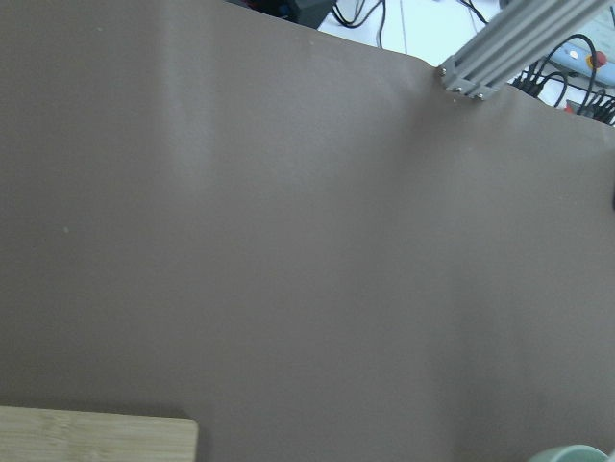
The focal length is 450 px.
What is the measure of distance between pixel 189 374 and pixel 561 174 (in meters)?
0.504

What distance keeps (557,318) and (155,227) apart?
0.428 metres

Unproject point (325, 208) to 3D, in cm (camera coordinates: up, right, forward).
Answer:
(2.3, 1.6, 40.6)

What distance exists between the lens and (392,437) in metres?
0.370

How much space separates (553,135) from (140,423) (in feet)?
1.888

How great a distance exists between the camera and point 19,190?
1.015 ft

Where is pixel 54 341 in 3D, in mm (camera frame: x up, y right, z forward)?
(-71, -167, 294)

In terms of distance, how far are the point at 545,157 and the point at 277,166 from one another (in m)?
0.365

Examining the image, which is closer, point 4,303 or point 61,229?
point 4,303

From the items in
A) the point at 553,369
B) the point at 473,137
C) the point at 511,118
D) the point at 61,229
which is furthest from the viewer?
the point at 511,118

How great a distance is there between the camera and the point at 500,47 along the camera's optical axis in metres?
0.462

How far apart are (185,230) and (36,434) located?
163 mm

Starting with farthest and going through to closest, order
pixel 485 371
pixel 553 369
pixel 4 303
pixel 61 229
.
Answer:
pixel 553 369 > pixel 485 371 > pixel 61 229 > pixel 4 303

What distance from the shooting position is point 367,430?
363mm

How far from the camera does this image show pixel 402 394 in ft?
1.264

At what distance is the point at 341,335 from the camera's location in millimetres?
378

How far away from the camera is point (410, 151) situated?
0.469 meters

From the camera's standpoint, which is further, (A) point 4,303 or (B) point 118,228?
(B) point 118,228

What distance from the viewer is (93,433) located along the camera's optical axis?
0.282 m

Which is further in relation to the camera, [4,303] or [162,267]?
[162,267]

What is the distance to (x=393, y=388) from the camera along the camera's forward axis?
15.09 inches

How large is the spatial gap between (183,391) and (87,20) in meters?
0.303

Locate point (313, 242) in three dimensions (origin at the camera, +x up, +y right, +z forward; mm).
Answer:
(-7, 5, 392)
